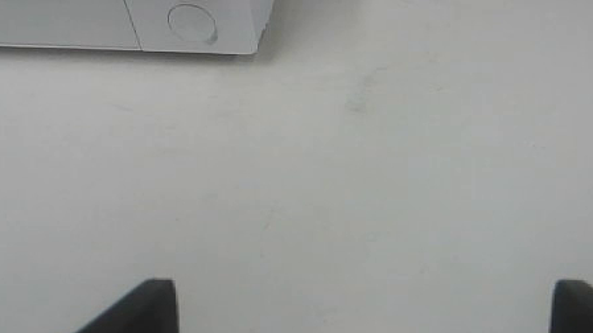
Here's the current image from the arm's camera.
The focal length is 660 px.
(1) Does a 0.93 inches opening suffice to grasp the round button seen at (190, 23) across its width? Reply YES or NO.
Solution: NO.
